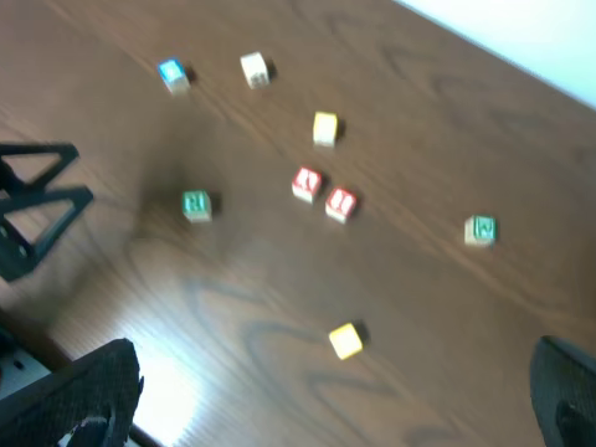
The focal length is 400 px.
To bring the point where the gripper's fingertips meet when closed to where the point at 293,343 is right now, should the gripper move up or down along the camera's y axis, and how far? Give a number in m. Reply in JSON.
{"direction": "down", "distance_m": 0.115}

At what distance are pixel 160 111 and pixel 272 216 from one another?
0.237 m

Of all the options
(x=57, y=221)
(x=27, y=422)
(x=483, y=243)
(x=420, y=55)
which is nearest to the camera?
(x=27, y=422)

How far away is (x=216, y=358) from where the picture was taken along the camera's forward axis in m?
0.504

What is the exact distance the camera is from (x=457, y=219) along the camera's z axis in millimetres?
545

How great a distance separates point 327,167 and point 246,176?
11.5 cm

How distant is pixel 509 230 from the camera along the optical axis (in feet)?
1.761

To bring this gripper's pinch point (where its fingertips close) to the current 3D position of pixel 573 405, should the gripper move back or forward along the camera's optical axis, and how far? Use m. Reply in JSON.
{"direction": "back", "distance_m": 0.022}

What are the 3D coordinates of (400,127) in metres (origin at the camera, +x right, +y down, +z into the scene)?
(0.153, -0.143, 0.590)

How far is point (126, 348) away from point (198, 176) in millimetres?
500

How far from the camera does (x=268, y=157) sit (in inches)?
22.93

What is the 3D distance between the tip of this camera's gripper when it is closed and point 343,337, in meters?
0.397

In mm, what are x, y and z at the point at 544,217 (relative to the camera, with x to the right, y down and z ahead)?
(347, -8, 540)

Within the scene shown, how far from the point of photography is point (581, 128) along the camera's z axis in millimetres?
580

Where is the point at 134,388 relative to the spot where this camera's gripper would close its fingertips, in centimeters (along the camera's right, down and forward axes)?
(-4.6, 0.5, 0.5)

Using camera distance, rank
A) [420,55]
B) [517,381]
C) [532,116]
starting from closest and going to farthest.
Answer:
[517,381] < [532,116] < [420,55]

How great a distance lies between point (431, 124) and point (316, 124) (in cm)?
17.7

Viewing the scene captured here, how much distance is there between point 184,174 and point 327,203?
208 millimetres

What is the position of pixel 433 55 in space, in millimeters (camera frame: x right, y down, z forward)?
(218, -269, 626)

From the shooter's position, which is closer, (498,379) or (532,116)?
(498,379)

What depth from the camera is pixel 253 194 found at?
1.857ft

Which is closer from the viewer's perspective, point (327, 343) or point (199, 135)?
point (327, 343)

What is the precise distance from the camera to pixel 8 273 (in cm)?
32.5

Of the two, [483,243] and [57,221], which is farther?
[483,243]

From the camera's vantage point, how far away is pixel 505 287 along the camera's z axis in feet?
1.688

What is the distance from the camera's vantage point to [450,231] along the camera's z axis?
54.0 centimetres

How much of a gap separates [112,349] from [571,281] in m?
0.590
